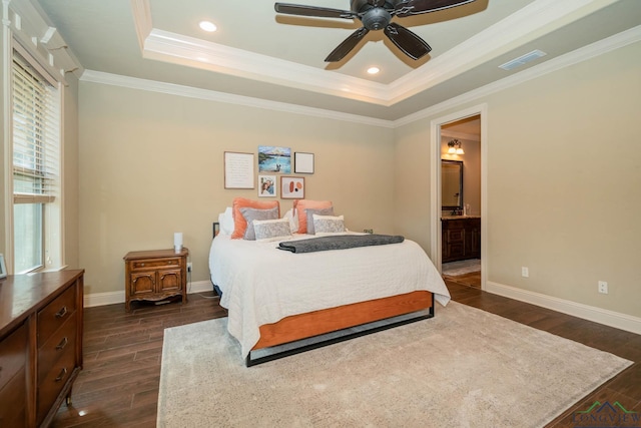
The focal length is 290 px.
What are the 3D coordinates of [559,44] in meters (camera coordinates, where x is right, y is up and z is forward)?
(2.30, 1.63, 2.77)

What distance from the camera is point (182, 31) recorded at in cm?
296

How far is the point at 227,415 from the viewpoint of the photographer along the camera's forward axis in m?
1.59

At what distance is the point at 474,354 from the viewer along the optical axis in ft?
7.23

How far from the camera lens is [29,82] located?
235cm

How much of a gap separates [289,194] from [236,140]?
109cm

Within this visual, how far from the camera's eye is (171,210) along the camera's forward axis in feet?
12.2

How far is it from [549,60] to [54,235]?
5.36m

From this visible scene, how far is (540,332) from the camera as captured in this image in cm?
258

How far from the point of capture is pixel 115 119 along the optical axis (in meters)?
3.44

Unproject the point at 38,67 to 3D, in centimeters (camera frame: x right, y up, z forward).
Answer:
(-232, 121, 237)

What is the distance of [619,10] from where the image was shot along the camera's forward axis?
2.28 meters

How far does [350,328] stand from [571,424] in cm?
157

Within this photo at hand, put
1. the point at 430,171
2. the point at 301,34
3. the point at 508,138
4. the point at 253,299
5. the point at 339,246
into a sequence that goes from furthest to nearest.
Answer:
the point at 430,171 → the point at 508,138 → the point at 301,34 → the point at 339,246 → the point at 253,299

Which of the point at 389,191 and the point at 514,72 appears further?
the point at 389,191

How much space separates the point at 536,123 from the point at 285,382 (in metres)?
3.72

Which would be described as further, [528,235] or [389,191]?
[389,191]

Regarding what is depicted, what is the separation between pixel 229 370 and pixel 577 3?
3.98 m

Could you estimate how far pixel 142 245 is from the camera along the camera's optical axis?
11.7ft

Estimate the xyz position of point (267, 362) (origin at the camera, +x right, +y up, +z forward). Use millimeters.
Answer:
(-387, -1091, 2117)

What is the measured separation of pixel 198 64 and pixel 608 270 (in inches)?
185

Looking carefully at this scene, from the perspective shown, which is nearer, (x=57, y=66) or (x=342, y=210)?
(x=57, y=66)

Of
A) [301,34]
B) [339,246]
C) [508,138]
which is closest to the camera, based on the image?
[339,246]
